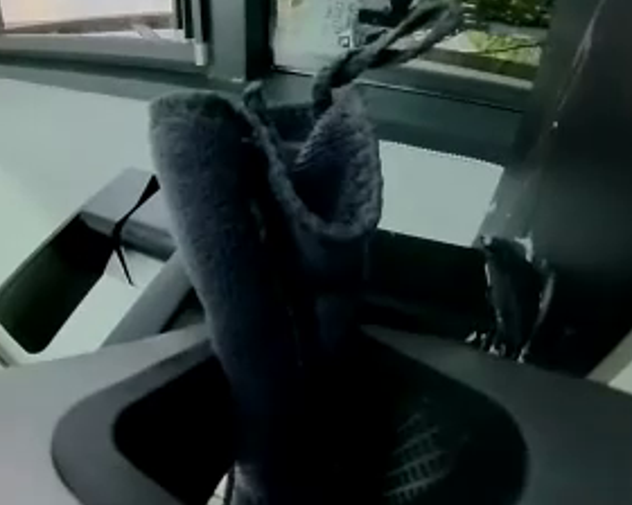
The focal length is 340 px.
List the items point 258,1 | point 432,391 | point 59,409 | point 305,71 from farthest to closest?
point 305,71 → point 258,1 → point 432,391 → point 59,409

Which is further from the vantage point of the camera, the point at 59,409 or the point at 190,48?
the point at 190,48

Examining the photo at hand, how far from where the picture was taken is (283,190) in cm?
7.2

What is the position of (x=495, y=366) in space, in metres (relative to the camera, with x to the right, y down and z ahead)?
(0.040, 0.027, 0.075)

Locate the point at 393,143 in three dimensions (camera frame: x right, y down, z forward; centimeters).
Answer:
(10.1, -13.6, 41.3)

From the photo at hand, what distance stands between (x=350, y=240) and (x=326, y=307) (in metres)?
0.020

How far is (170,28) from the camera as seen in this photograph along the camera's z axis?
1.471ft

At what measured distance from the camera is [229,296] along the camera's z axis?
0.246 feet

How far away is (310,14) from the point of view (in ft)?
1.390

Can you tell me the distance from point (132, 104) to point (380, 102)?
38.9 centimetres

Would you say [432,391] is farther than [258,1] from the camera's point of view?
No

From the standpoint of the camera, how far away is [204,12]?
0.374m

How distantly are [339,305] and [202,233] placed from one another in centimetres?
3.8

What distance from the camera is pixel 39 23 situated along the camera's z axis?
534 mm

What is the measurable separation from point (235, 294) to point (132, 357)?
3.0 cm

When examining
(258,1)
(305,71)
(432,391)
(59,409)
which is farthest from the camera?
(305,71)

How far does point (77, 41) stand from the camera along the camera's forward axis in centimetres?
47.9

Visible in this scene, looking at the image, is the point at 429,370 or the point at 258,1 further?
the point at 258,1

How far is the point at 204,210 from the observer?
69mm

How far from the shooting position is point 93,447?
52 millimetres

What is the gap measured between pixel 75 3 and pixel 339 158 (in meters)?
0.807

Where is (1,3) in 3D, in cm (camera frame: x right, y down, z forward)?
(-85.1, -59.8, 52.6)
